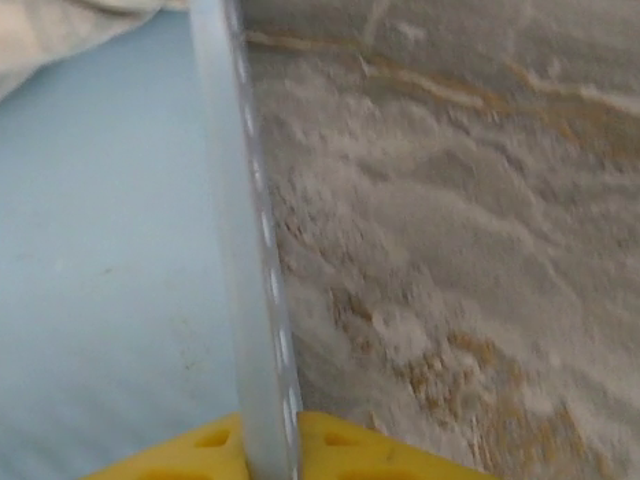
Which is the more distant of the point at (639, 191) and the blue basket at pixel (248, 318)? the point at (639, 191)
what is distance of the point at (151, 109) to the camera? roughly 16.3 centimetres
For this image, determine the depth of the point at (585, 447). roughly 14.4 centimetres
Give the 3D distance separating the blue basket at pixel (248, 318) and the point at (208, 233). roughly 8.7 centimetres
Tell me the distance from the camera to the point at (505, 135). roughly 15.4 centimetres
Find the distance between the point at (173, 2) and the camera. roughly 14.6 centimetres
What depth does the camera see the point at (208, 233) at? roughly 15.8 centimetres
